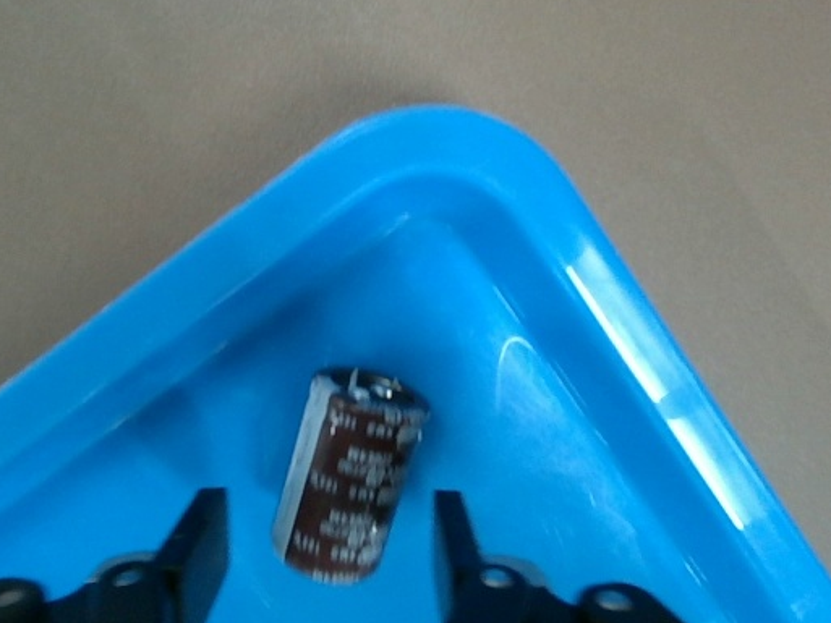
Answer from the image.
Q: Tell me the width of the dark brown capacitor in the real world. Report lengths in centimetres.
A: 2.7 centimeters
Q: how long the dark brown capacitor in real life
Report lengths in centimetres.
A: 5.1 centimeters
